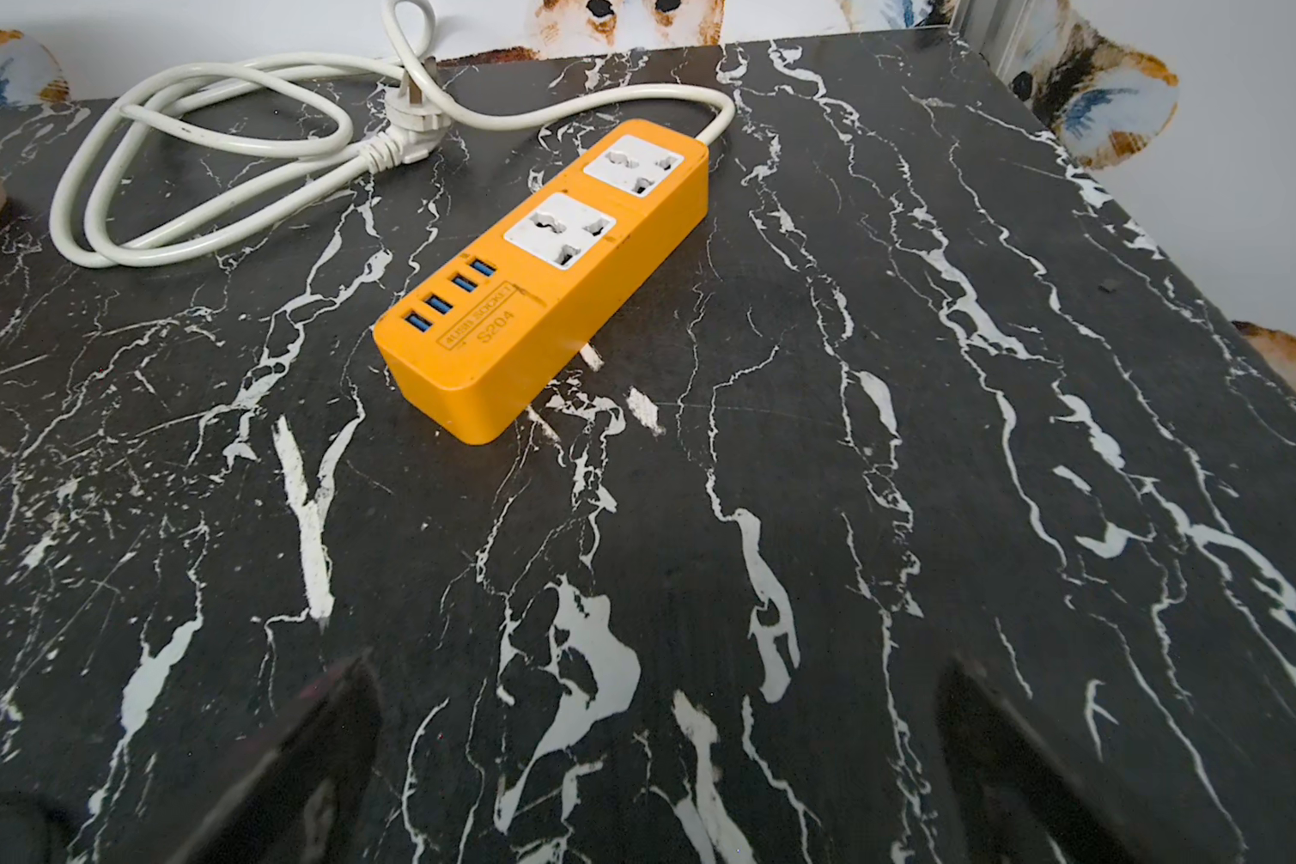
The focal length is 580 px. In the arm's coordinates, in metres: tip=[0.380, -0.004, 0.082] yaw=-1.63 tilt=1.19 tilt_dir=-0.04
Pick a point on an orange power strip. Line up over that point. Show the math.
Orange power strip: pixel (493, 325)
Going straight down, the gripper lands at: (673, 763)
Error right in the image ≈ -0.062 m
Error up in the image ≈ 0.116 m
Image right, in the arm's axes = (cos(yaw), sin(yaw)) = (cos(-1.63), sin(-1.63)) = (-0.059, -0.998)
Image up, in the arm's axes = (-sin(yaw), cos(yaw)) = (0.998, -0.059)
Move = error right * image right + error up * image up = -0.062 * (-0.059, -0.998) + 0.116 * (0.998, -0.059) = (0.119, 0.055) m
Target = tip + move = (0.380, -0.004) + (0.119, 0.055) = (0.499, 0.051) m
Distance to move = sqrt(0.119^2 + 0.055^2) = 0.131 m
Already lined up (within 0.02 m)? 0.131 >= 0.02, so no
